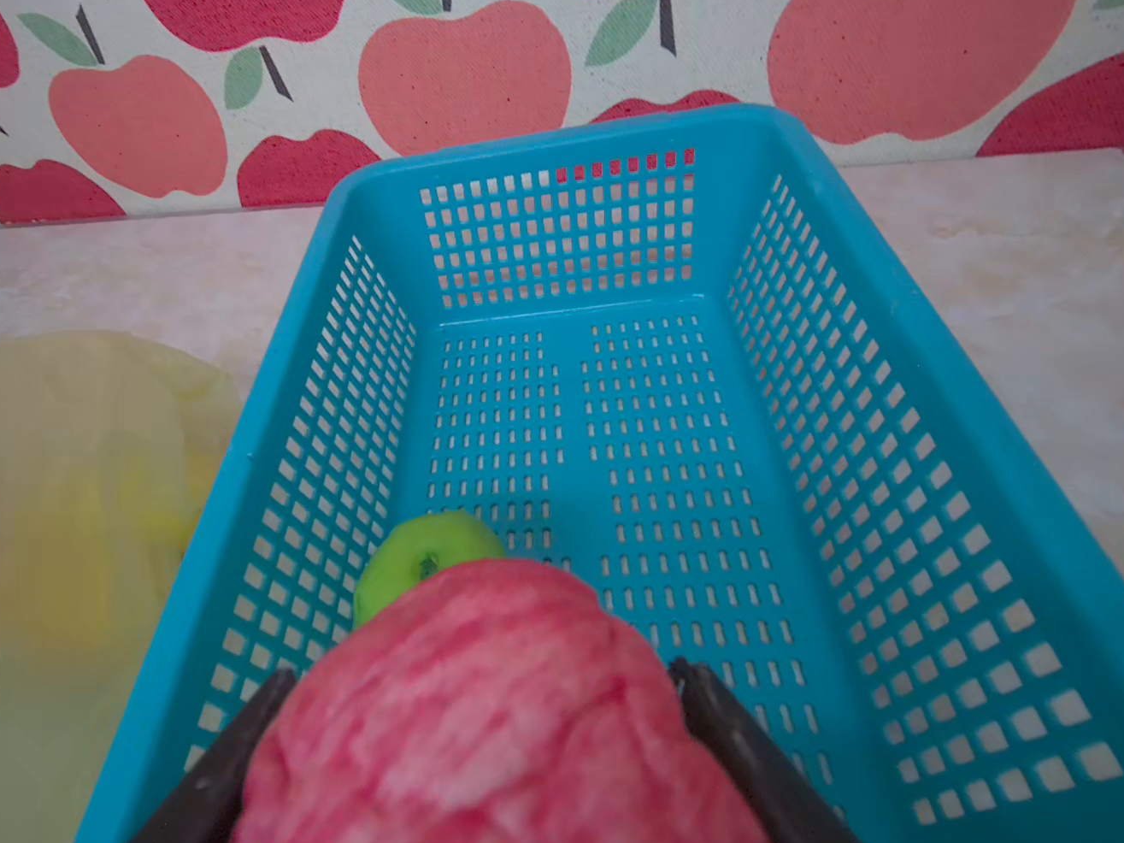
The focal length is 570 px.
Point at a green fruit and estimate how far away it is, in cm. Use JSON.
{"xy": [431, 542], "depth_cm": 21.9}
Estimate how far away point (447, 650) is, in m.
0.070
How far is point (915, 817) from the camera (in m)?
0.185
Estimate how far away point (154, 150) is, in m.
0.593
